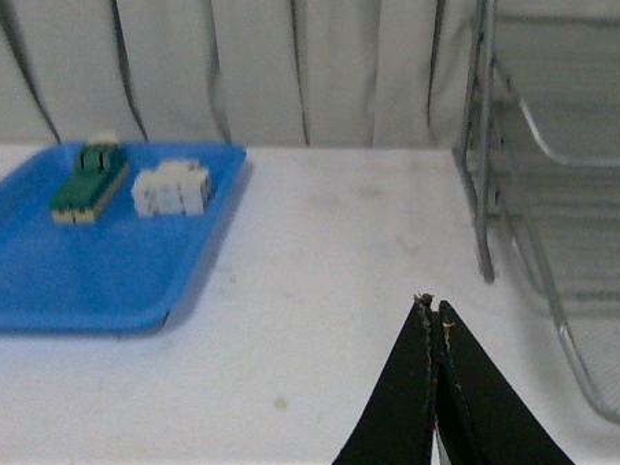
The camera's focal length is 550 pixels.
(1) To back away from the green-and-cream terminal block at <91, 180>, should the gripper move toward the left or right side of the image?
Solution: right
(2) If the arm reached for the image centre instead of the green-and-cream terminal block at <91, 180>, which way would it need to shift to reach the green-and-cream terminal block at <91, 180>, left or right?
Solution: left
(3) Is the rack at <484, 203> closer to the right or left edge of the photo?
Solution: right
(4) Turning the camera which way, left or right, would succeed in moving the rack at <484, 203> toward the centre of the frame?
Solution: right
